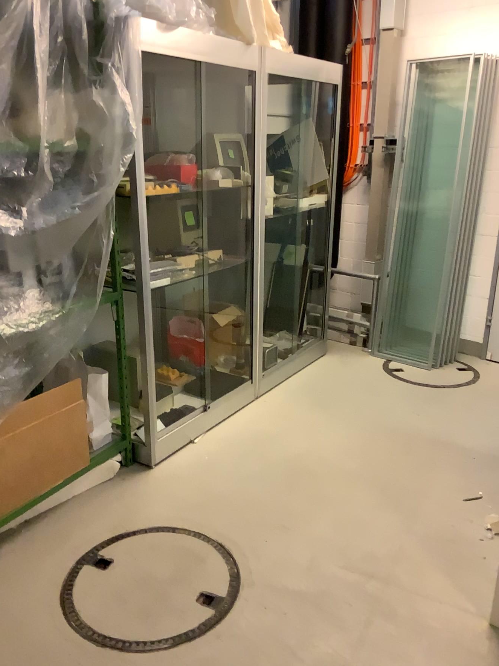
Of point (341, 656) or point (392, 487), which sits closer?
point (341, 656)

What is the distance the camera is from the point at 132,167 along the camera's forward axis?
2.63m

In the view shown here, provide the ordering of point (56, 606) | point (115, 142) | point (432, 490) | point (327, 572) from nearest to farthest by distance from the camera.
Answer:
point (56, 606), point (327, 572), point (115, 142), point (432, 490)

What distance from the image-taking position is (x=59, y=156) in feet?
7.38

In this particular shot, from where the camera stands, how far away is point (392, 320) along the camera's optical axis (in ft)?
16.1

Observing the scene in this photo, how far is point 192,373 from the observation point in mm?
3685

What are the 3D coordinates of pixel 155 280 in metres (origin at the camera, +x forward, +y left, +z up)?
(2.97, 0.47, 0.26)

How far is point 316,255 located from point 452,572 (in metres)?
2.85

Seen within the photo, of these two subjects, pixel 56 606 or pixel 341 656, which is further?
pixel 56 606

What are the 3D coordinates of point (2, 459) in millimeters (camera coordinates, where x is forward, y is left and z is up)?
(2309, 954, -486)

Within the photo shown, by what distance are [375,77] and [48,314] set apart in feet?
11.0

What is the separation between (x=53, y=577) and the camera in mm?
2216

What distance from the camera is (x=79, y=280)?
2.52 m

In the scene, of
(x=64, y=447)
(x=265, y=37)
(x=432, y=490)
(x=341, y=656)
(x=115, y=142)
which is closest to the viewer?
(x=341, y=656)

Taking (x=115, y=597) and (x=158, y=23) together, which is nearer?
(x=115, y=597)

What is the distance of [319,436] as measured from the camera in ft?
10.8

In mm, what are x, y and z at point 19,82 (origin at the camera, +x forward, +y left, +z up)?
(2146, 824, 896)

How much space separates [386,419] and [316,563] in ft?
4.49

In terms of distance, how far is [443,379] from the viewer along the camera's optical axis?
4041 millimetres

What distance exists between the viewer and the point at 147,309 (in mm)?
2889

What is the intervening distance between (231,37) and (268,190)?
2.68 ft

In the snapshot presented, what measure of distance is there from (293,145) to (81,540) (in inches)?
116

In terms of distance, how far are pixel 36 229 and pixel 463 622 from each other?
200 centimetres
